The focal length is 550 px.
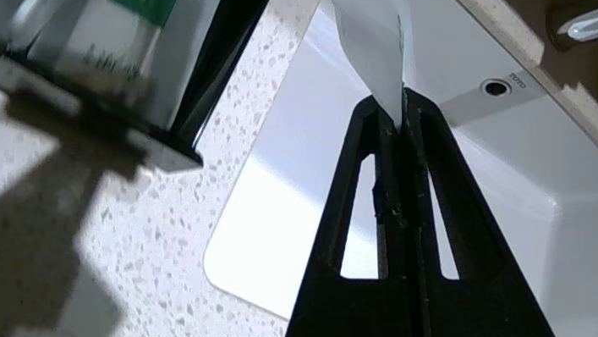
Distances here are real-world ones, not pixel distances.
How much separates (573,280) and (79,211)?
57.9 cm

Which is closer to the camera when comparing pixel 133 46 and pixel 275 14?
pixel 133 46

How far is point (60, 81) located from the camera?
212mm

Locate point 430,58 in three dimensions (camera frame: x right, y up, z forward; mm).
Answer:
(133, 111, 542)

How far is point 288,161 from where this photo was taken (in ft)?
1.65

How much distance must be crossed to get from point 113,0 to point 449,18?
1.062 feet

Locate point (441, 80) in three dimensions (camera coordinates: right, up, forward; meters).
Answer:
(0.150, 0.093, 0.568)

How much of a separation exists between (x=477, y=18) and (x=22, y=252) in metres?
0.40

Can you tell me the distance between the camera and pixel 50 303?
0.26m

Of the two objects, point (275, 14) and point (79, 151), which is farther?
point (275, 14)

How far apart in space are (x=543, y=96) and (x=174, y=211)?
40.4cm

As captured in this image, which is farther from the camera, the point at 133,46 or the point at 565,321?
the point at 565,321

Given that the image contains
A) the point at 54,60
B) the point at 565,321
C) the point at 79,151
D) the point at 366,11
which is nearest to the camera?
the point at 366,11

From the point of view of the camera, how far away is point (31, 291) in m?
0.25

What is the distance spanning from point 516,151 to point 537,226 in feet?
0.37

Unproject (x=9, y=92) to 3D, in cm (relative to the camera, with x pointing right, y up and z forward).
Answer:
(-12.5, 3.3, 25.0)

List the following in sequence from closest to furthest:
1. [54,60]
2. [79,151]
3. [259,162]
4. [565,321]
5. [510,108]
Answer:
[54,60], [79,151], [259,162], [510,108], [565,321]

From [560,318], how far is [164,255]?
526 mm

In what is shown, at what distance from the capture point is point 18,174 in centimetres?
25.2

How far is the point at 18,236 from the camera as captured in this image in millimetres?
250

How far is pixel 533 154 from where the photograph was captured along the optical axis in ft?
2.08

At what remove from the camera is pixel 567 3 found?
512 mm

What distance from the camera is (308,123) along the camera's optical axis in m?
0.52
